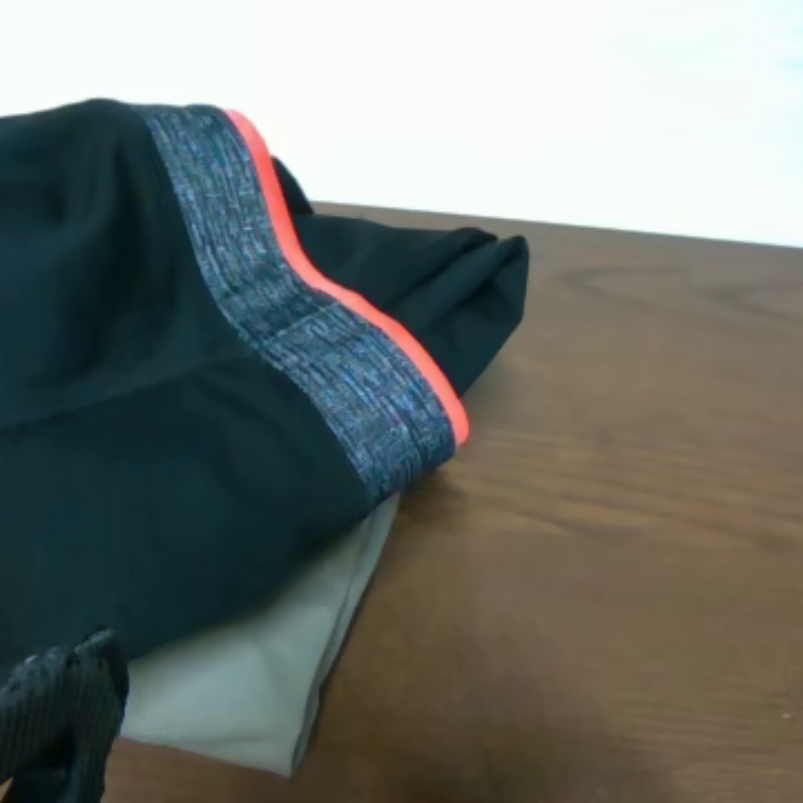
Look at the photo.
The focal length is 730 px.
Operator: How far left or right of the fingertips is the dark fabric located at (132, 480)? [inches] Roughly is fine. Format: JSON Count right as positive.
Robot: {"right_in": -4}
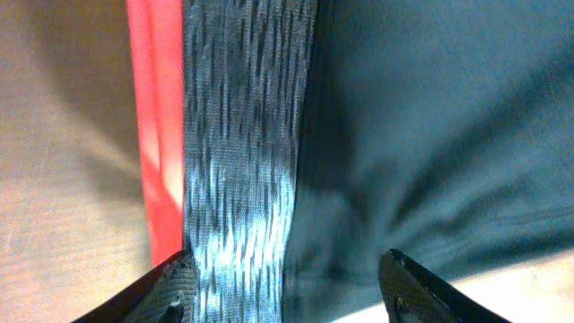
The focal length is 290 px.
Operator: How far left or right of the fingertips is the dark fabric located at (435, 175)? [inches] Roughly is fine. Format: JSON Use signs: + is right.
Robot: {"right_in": 3}
